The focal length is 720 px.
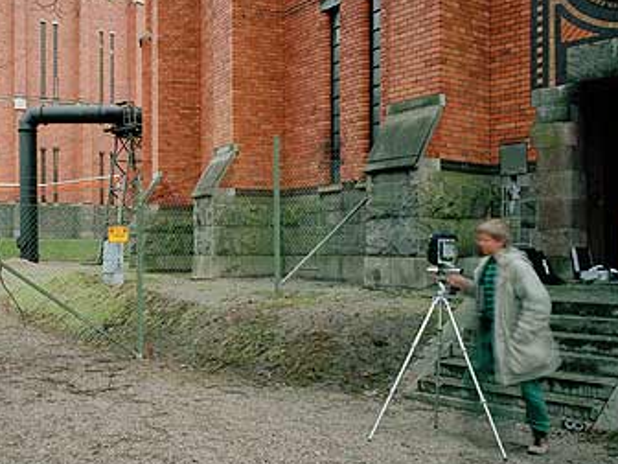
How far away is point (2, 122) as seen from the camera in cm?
4167

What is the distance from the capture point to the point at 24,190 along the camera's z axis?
26376 millimetres

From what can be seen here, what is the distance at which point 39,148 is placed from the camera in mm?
43301

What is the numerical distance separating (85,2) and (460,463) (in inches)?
1808

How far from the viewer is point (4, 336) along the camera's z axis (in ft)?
33.2

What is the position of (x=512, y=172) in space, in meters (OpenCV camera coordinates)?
(2.86, -0.88, 10.92)

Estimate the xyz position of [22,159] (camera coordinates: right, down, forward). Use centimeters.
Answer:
(-1131, -286, 2714)

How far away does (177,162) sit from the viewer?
1623 centimetres

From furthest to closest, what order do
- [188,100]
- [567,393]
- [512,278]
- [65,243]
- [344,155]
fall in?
[65,243]
[188,100]
[344,155]
[567,393]
[512,278]

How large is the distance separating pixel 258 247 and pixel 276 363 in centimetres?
648

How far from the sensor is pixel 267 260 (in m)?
14.3

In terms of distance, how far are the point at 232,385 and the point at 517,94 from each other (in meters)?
6.18

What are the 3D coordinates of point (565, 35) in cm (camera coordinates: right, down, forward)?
(341, -267, 1027)

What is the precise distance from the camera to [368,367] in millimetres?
7544

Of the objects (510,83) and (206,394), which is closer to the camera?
(206,394)

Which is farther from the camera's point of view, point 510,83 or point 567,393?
point 510,83

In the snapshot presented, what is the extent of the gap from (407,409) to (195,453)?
2193 millimetres

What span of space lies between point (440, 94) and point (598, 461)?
6.14m

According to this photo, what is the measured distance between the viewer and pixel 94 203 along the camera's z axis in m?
43.8

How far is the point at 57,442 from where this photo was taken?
5112 millimetres

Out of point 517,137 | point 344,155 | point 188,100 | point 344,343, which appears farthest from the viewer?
point 188,100

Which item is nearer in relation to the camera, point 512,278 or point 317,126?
point 512,278

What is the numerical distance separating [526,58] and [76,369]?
747 cm
